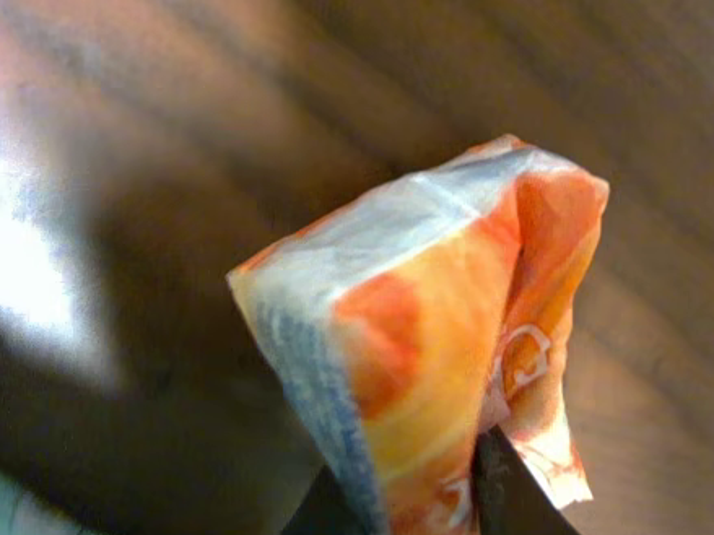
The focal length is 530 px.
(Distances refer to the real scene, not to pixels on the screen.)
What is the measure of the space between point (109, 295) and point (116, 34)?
36 millimetres

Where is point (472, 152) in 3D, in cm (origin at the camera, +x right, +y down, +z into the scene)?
(2.0, -2.0, 8.9)

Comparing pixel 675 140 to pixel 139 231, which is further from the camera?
pixel 675 140

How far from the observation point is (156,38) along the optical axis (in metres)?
0.074

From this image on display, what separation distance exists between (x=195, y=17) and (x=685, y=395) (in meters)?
0.147

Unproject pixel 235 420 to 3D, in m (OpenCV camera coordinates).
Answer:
(-0.021, 0.027, 0.095)

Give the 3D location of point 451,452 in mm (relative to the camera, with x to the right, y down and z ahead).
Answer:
(13, 25, 71)

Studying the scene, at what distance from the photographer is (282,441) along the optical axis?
0.100m

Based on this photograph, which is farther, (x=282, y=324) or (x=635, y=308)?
(x=635, y=308)

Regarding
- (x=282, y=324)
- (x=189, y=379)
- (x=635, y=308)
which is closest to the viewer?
(x=282, y=324)

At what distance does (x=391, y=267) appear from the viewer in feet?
0.213

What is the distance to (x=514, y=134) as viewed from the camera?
95 mm

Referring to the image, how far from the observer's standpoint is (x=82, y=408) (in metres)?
0.086

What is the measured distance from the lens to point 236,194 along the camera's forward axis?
0.083 metres

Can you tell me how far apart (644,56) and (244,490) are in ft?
0.374

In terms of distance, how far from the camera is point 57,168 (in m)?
0.075

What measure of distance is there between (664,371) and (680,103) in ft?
0.225

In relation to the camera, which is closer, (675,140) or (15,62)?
(15,62)

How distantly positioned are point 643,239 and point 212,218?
0.092 metres

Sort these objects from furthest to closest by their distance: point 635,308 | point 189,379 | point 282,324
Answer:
point 635,308
point 189,379
point 282,324

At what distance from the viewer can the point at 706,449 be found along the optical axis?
0.491 ft

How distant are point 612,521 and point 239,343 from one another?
0.124m

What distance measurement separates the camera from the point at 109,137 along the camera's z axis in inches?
2.98
